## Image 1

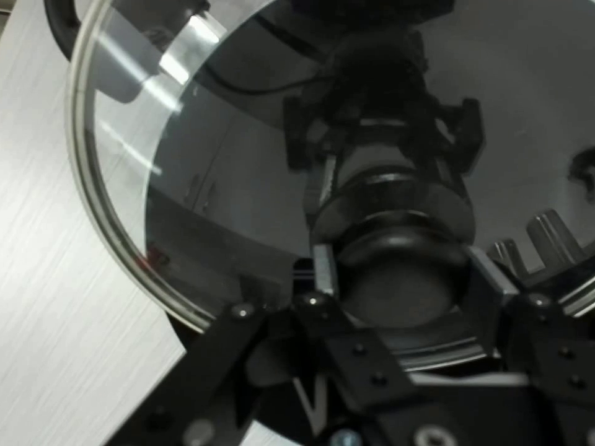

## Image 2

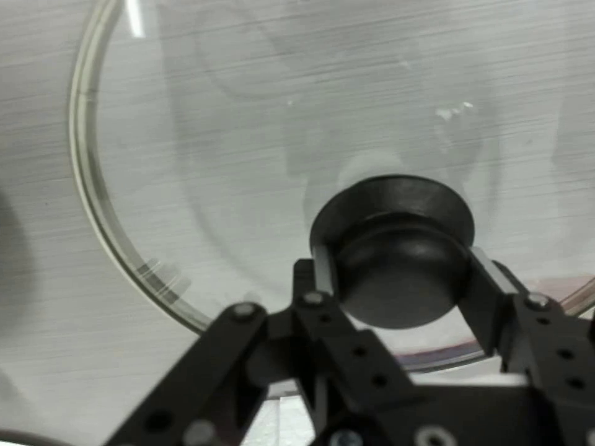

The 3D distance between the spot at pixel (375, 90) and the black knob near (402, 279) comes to 123 mm.
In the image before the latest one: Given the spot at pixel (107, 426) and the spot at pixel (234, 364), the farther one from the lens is the spot at pixel (107, 426).
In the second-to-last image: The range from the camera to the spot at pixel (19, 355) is 400 mm.
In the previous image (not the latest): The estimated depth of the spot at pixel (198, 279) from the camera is 199 mm.
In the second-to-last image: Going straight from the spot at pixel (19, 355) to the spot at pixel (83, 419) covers 80 mm.
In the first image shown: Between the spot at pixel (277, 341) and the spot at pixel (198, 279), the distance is 92 mm.
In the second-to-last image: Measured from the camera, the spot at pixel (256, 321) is 114 mm away.
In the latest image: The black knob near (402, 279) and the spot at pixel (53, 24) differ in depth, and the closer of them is the black knob near (402, 279).
